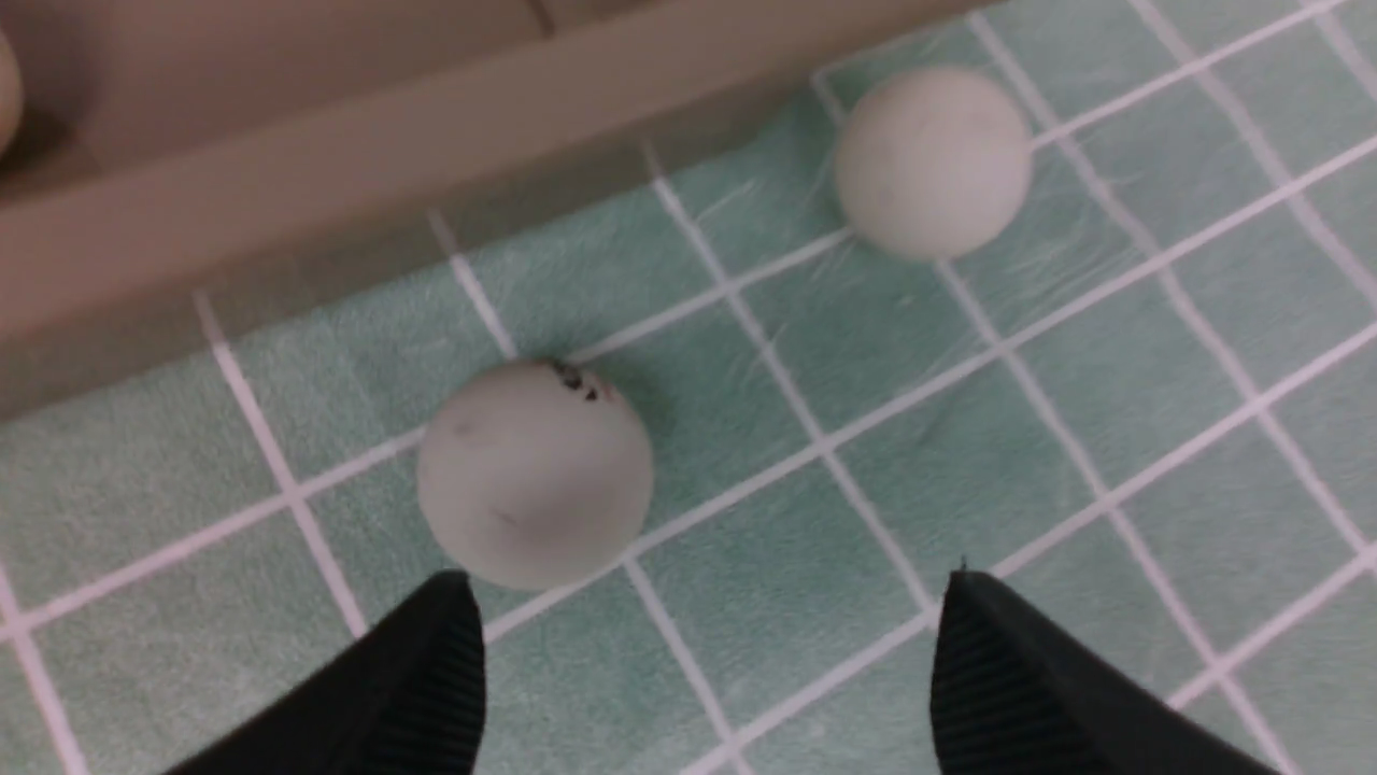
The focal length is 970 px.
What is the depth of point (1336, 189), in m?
0.248
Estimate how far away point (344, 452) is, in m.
0.180
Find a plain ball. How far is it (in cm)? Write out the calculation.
Position in the image: (934, 149)
Edge pixels: (835, 164), (1032, 164)
Size in pixels = 1032 - 835 = 197 px
Actual size ≈ 3.9 cm
Distance from the camera = focal length * actual size / size in pixels = 970 * 3.9 / 197 = 19.2 cm
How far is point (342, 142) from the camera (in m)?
0.106
